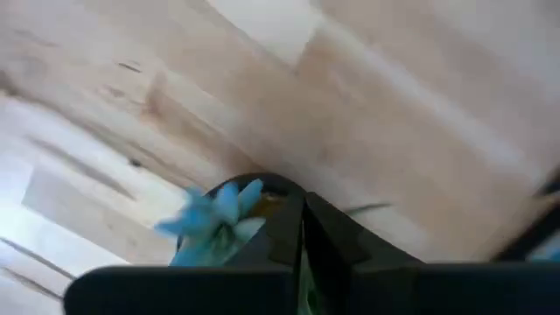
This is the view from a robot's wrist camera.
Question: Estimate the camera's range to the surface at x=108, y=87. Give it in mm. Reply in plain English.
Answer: The estimated depth of the surface at x=108, y=87 from the camera is 208 mm.

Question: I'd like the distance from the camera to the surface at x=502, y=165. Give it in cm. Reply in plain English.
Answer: The camera sees the surface at x=502, y=165 at a depth of 21.7 cm.

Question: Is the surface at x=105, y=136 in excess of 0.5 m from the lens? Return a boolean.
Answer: false

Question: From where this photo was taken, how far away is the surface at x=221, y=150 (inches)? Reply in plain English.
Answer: The surface at x=221, y=150 has a depth from the camera of 8.7 in.

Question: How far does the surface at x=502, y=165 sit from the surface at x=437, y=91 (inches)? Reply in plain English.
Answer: From the surface at x=437, y=91 to the surface at x=502, y=165 it is 3.3 in.

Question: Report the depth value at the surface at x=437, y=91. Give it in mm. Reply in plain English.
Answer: The surface at x=437, y=91 has a depth from the camera of 200 mm.

